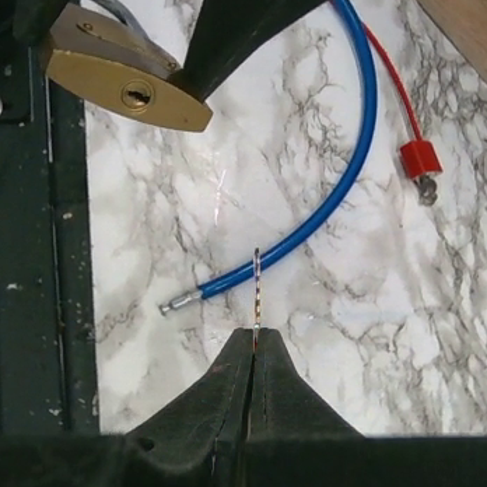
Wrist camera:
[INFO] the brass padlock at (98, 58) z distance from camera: 16.4 cm
